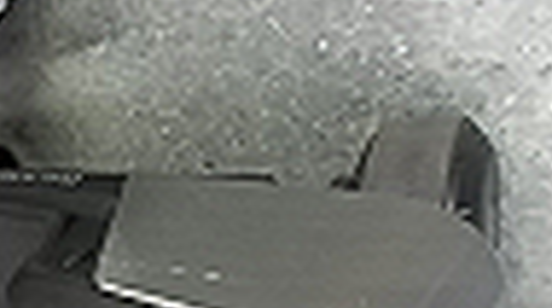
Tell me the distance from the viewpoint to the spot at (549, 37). 14.5 in.
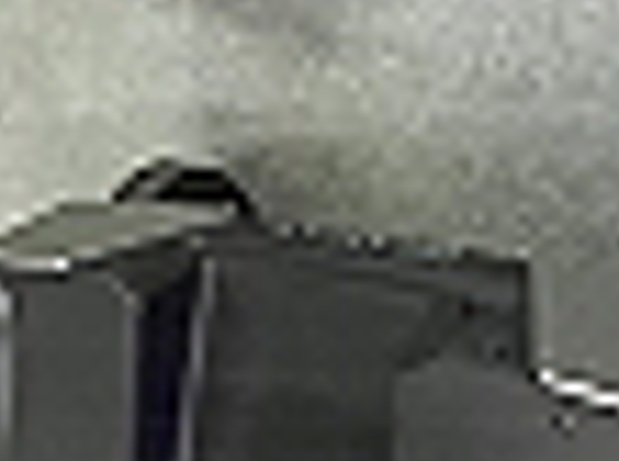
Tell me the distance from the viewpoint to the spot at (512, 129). 28.2 in.
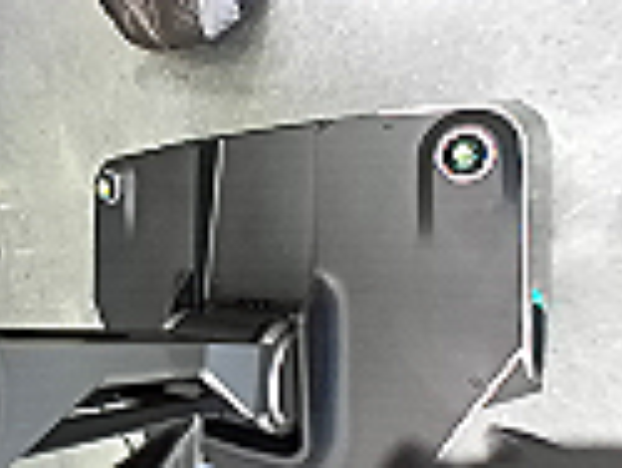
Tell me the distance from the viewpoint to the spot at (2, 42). 49.2 in.
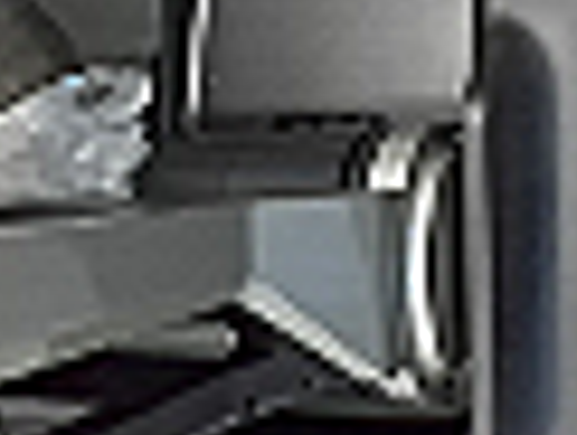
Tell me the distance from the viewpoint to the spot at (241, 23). 20.0 in.
